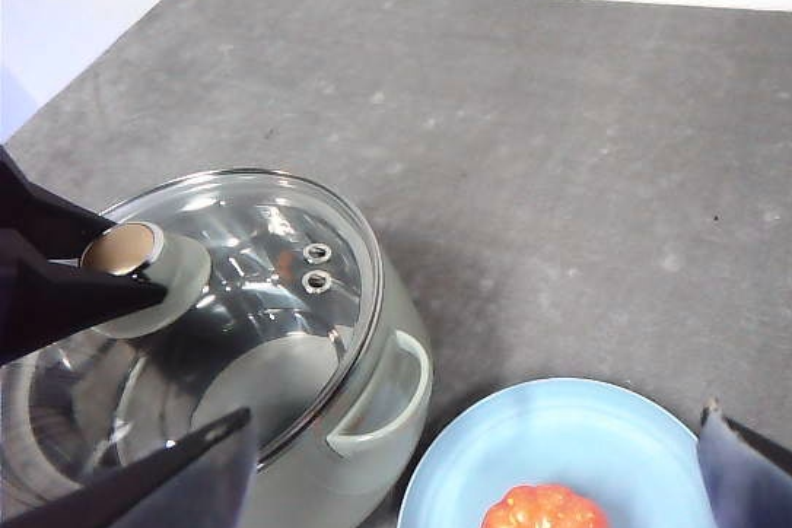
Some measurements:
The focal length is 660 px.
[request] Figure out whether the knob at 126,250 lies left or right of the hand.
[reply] Left
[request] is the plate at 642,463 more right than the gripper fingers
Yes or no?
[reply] Yes
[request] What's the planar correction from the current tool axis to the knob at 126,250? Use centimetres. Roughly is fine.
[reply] Left by 18cm, then down by 3cm
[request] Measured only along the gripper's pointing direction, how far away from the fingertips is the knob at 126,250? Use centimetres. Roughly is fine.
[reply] 21cm
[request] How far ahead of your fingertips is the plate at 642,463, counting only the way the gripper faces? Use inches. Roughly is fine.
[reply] 9in
